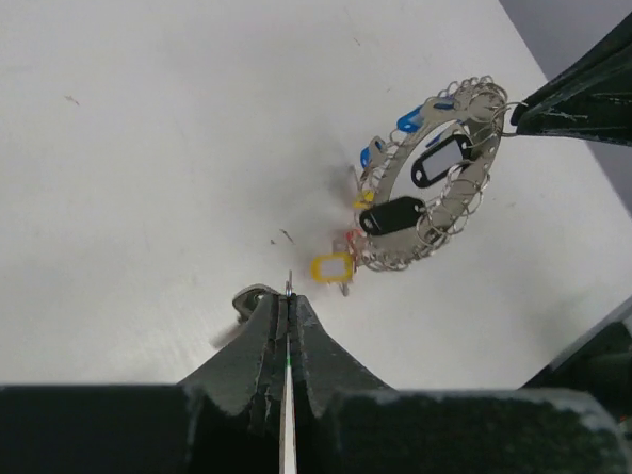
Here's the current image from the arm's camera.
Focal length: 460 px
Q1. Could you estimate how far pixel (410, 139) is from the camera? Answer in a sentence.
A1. The depth of pixel (410, 139) is 32.1 cm.

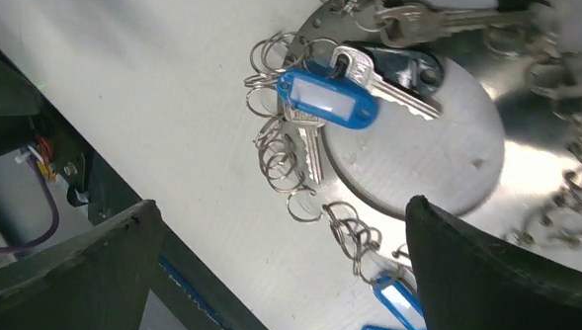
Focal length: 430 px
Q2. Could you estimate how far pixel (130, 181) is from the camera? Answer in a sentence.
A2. The depth of pixel (130, 181) is 37.2 cm.

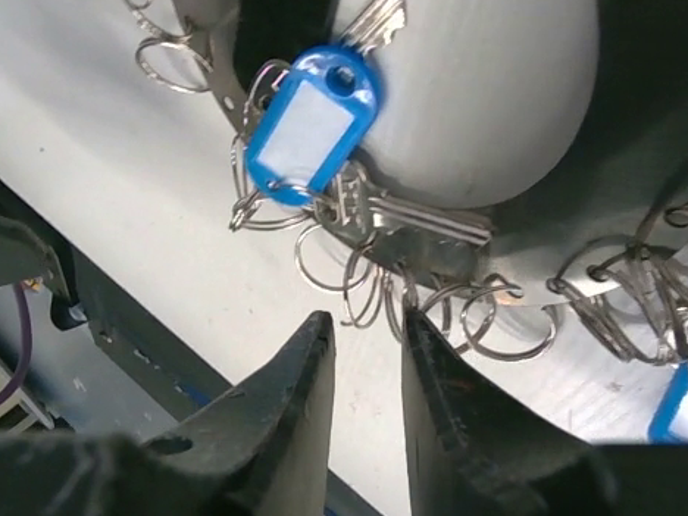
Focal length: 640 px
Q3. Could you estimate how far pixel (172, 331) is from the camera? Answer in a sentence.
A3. The depth of pixel (172, 331) is 33.0 cm.

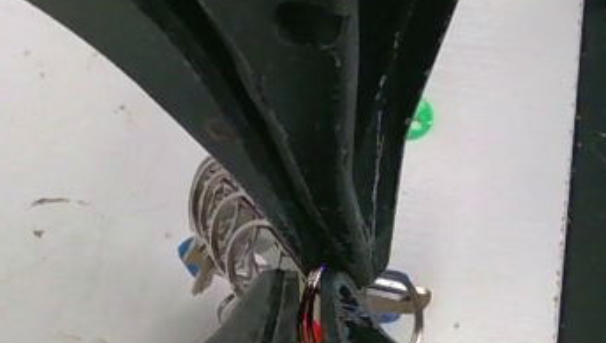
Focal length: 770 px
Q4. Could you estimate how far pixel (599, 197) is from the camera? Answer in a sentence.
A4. The depth of pixel (599, 197) is 34.4 cm.

